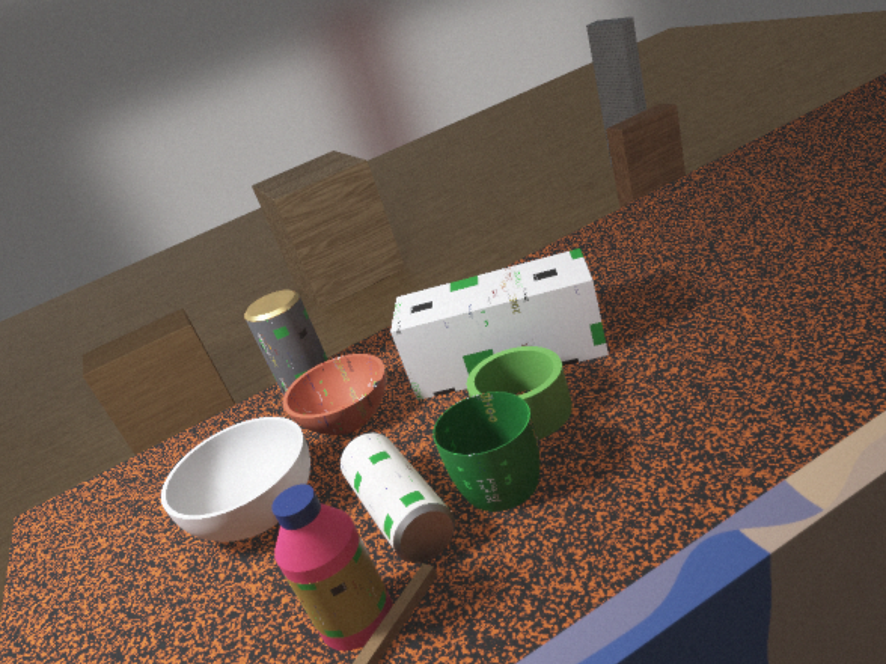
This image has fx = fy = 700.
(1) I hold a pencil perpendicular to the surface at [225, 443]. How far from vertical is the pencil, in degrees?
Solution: 84
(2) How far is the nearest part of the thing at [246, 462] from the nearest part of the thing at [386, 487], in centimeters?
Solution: 3
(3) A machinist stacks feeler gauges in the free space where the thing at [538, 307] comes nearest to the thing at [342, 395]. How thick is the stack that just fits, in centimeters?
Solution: 2
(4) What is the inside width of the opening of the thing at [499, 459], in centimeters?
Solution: 8
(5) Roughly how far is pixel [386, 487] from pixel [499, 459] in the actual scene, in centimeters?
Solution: 10
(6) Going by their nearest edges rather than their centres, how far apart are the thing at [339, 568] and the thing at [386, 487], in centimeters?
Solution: 2
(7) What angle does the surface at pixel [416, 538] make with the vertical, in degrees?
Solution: 0
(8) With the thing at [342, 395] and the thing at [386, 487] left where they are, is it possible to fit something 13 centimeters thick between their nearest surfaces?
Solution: no
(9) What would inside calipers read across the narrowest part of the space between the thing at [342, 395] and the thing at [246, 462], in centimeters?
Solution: 2
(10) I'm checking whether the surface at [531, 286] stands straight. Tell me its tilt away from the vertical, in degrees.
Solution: 89
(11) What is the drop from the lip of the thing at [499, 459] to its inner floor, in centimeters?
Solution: 7
